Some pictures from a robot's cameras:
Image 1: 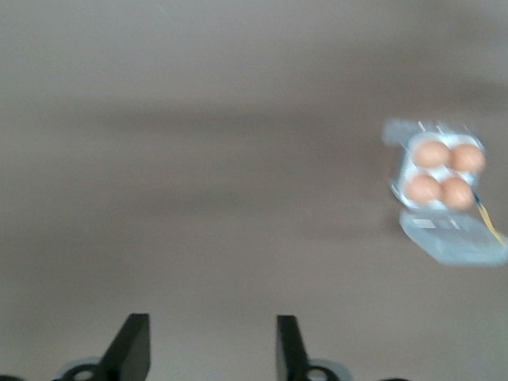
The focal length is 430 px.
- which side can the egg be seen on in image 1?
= right
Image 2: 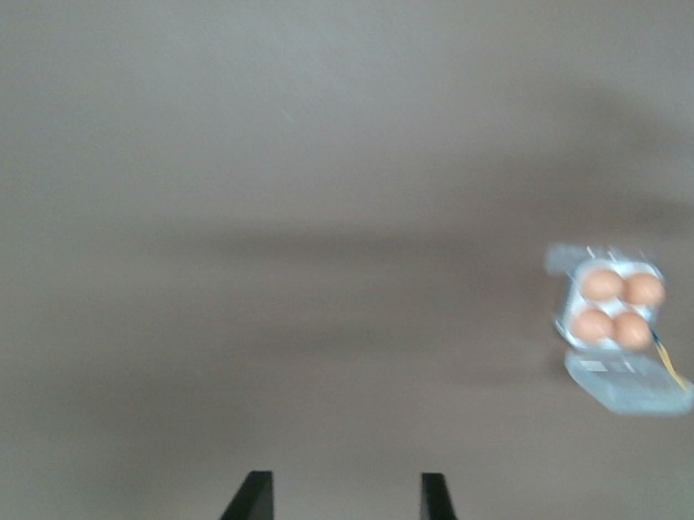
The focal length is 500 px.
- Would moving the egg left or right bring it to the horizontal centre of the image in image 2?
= left
